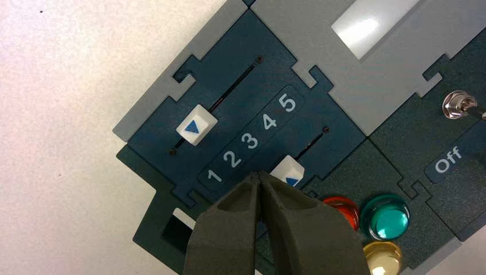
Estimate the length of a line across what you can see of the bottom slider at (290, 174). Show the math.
Real span ≈ 1.6 cm
Edges: (278, 163), (299, 182)
Span in the image = √((299 − 278)² + (182 − 163)²) = 28 px
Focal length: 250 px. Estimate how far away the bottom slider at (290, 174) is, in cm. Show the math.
Distance from the camera = focal length × real span ÷ span in the image = 250 × 1.6 ÷ 28 = 14.3 cm
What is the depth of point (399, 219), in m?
0.152
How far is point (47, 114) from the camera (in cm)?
22.0
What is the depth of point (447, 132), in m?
0.150
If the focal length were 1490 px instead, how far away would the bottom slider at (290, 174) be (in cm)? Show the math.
Distance from the camera = focal length × real span ÷ span in the image = 1490 × 1.6 ÷ 28 = 85.1 cm
